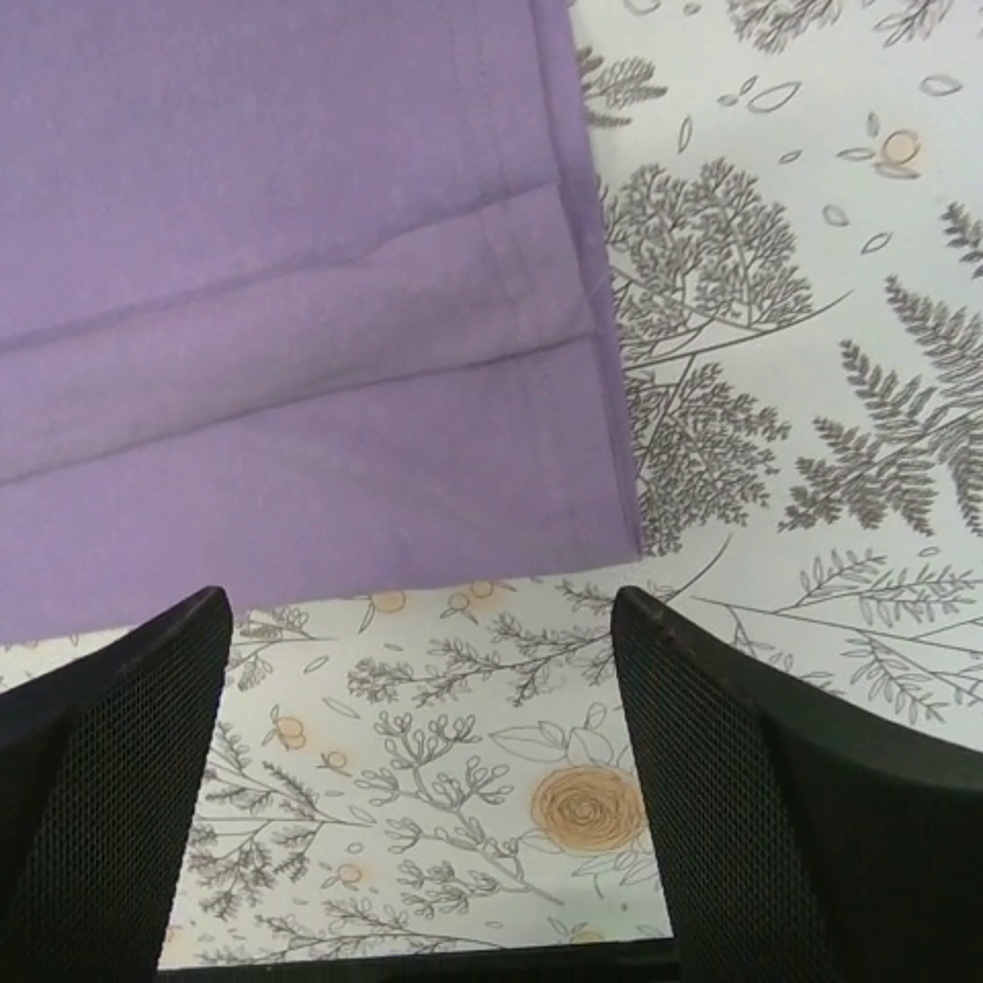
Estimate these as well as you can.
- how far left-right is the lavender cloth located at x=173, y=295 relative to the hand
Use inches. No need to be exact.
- 3 in left
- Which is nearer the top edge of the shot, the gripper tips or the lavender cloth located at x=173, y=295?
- the lavender cloth located at x=173, y=295
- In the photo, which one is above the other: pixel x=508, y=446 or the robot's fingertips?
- pixel x=508, y=446
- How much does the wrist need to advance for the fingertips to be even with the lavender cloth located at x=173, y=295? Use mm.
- around 108 mm
